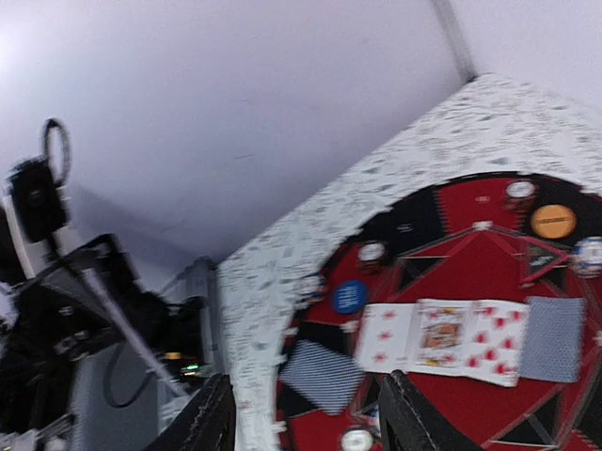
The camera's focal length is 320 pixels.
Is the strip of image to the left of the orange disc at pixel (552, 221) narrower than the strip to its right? No.
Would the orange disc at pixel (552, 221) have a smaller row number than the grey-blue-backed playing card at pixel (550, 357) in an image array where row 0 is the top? Yes.
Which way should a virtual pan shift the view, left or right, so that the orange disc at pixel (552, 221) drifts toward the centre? Right.
